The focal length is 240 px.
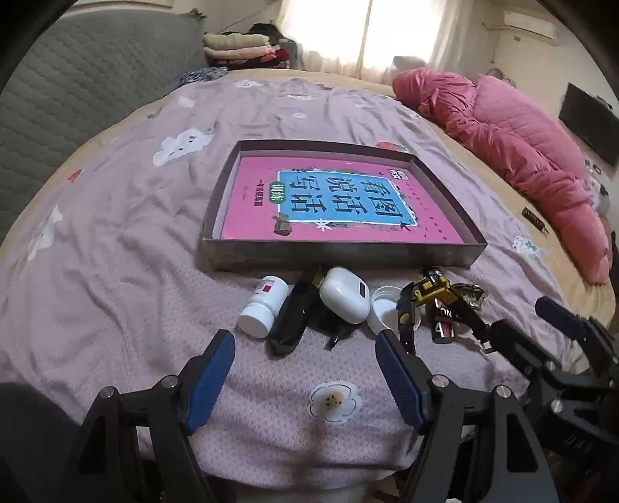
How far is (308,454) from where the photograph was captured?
125 mm

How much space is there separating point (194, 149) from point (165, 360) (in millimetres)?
363

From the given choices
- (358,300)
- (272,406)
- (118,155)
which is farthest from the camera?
(118,155)

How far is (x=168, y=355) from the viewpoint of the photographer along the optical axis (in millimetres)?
152

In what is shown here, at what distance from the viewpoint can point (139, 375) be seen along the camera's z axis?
0.453 feet

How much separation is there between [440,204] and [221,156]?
34.4 cm

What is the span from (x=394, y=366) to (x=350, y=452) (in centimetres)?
9.3

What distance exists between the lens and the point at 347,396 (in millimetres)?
147

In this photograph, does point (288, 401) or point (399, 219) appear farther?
point (399, 219)

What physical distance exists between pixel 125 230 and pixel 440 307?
1.167 feet

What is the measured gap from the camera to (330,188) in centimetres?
29.6

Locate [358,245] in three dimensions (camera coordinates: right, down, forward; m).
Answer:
(0.043, -0.021, 0.197)

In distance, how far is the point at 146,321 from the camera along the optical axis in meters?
0.165

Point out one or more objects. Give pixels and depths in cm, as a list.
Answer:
- white pill bottle (263,306): 17.1 cm

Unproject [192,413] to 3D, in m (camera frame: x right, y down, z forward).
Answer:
(-0.037, 0.046, 0.060)

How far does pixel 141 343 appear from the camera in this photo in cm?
15.4

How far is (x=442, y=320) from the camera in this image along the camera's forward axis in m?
0.194

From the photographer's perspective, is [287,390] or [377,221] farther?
[377,221]
